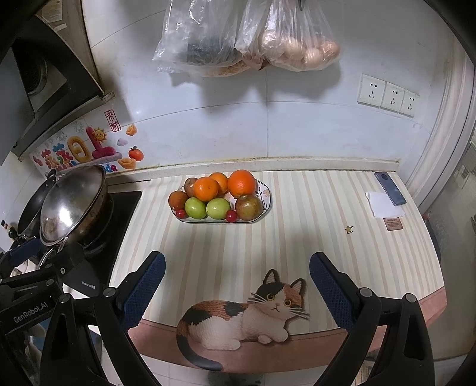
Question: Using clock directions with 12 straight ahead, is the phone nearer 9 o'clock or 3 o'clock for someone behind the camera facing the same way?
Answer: 3 o'clock

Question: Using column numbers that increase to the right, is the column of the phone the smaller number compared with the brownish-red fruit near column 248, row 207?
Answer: no

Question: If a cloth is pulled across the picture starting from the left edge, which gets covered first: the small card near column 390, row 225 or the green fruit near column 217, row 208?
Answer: the green fruit

